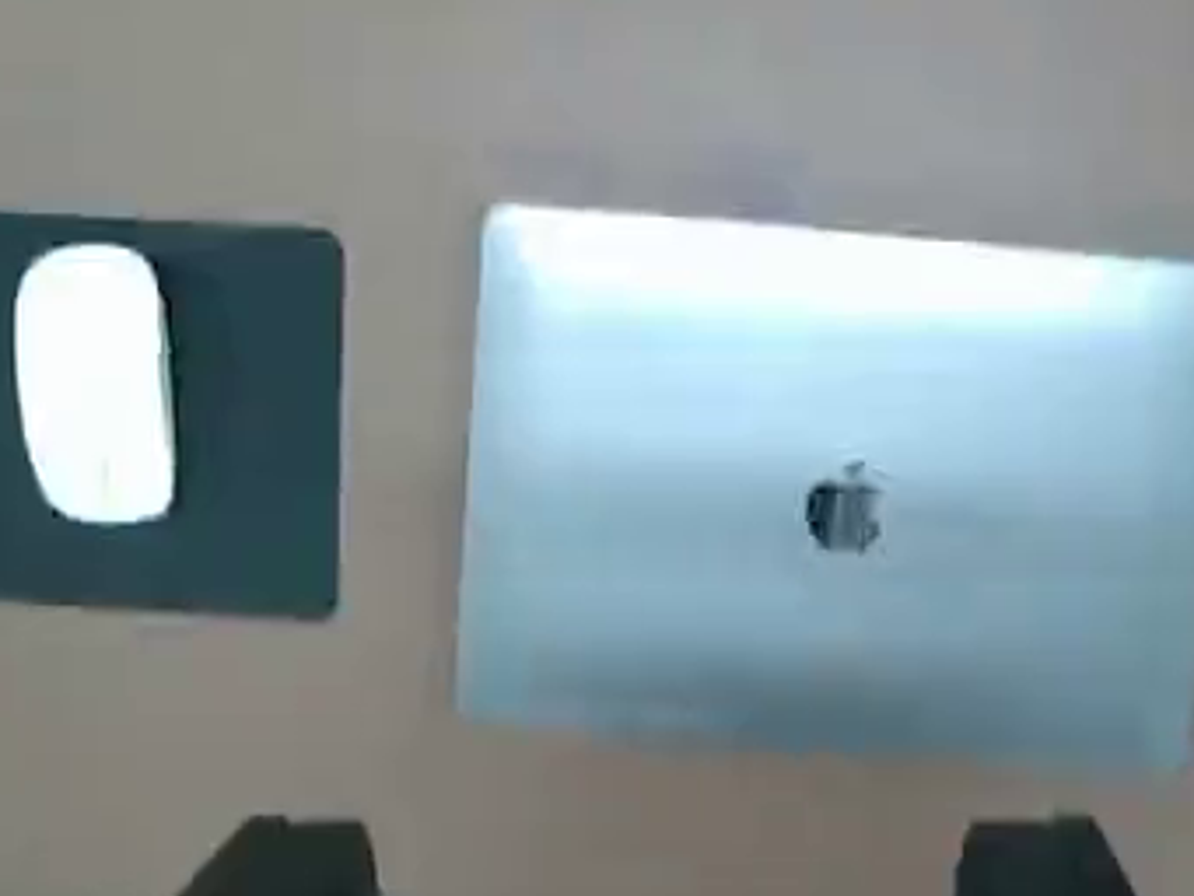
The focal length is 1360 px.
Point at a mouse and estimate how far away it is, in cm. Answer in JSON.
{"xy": [89, 306], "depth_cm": 53.2}
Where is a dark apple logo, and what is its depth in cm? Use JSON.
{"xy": [842, 505], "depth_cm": 54.8}
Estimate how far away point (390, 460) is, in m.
0.56
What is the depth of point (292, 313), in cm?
55.2
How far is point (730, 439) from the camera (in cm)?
54.5
